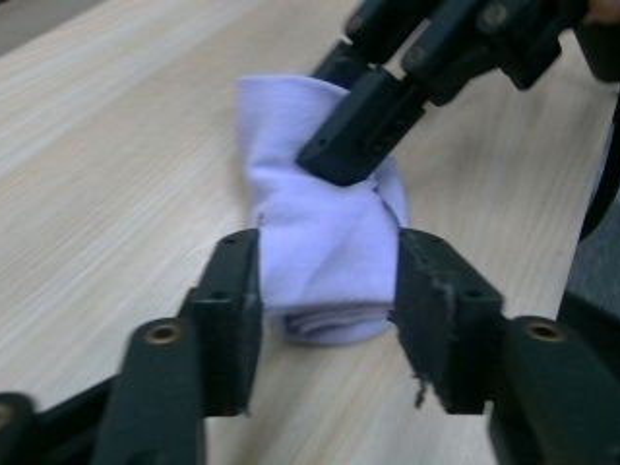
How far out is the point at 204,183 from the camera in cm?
15.8

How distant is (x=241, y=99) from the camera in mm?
143

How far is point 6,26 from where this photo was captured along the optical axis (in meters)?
0.184

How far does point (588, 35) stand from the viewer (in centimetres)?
14.6

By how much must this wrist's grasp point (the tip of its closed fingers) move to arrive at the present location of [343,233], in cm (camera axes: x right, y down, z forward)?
(0.4, -0.7, 1.6)

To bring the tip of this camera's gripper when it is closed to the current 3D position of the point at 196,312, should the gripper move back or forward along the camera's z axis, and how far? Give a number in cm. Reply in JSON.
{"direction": "back", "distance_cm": 4.2}

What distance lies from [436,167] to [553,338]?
0.424 ft

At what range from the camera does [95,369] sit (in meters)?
0.117

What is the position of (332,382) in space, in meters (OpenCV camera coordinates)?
(0.007, 0.045, 0.127)

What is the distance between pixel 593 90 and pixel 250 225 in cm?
22.0

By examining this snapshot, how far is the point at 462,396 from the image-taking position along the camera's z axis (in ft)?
0.239

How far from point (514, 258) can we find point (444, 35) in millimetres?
91

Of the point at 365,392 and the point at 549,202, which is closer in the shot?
the point at 365,392

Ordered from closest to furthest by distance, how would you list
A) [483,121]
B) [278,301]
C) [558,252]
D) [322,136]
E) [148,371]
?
[148,371] → [278,301] → [322,136] → [558,252] → [483,121]

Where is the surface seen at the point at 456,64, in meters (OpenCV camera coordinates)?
(0.043, -0.049, 0.125)

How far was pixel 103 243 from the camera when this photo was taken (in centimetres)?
13.7

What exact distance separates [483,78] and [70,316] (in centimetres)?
22.5

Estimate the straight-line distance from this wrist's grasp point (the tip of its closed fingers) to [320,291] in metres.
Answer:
0.013

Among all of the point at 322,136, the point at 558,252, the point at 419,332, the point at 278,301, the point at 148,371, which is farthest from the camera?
the point at 558,252

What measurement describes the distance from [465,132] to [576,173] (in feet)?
0.180

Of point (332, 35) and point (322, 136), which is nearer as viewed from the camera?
point (322, 136)

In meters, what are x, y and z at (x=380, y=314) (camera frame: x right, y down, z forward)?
(0.022, 0.026, 0.133)

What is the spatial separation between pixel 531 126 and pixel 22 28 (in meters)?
0.247

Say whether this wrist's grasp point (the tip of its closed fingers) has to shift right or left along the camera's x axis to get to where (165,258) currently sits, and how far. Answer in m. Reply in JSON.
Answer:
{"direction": "left", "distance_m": 0.054}

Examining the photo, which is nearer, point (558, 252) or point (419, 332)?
point (419, 332)

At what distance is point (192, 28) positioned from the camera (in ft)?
0.680

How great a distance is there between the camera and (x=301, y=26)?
0.739 feet
